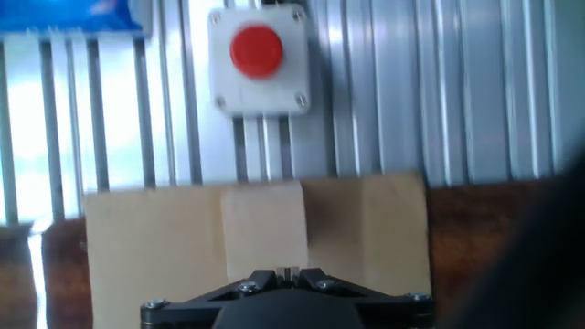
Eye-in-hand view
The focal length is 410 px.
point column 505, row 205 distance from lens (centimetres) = 36.6
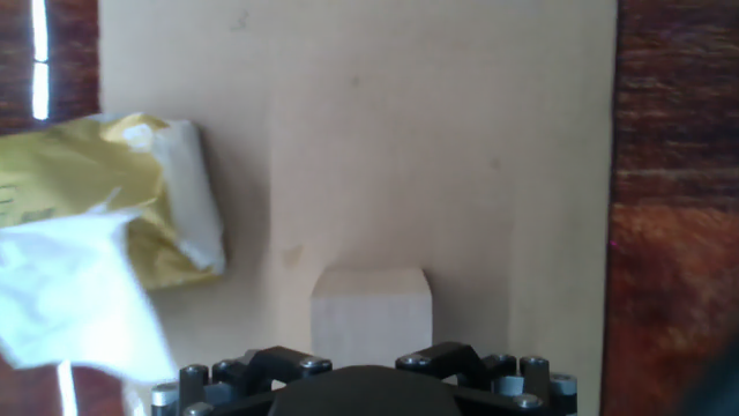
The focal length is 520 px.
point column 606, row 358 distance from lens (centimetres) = 31.9
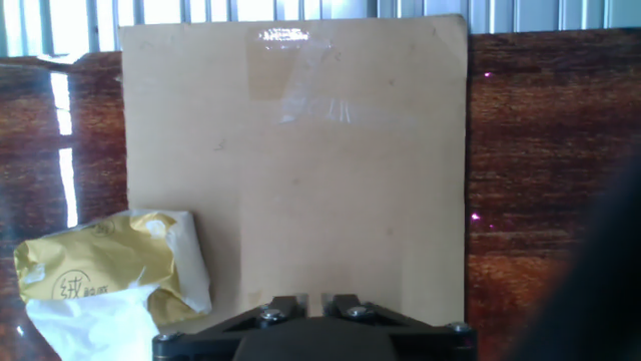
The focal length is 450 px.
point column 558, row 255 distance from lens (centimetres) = 40.7
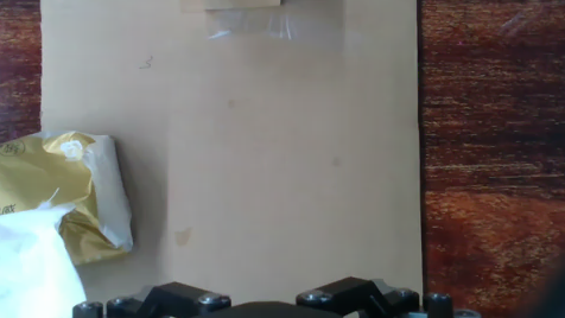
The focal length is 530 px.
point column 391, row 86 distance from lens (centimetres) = 42.0
